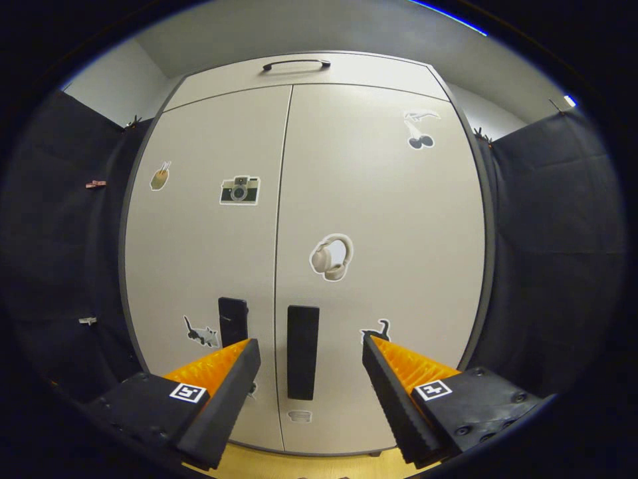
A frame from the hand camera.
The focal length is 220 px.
The estimated depth of pixel (224, 233) from the camera is 213 mm.
From the lens, pixel (413, 245) is about 205 mm away.
From the viewpoint of this photo, pixel (320, 117) is 216 mm away.
Along the camera's viewing axis, pixel (302, 179) is 213 mm out.
From where the picture was taken, pixel (163, 324) is about 212 mm away.
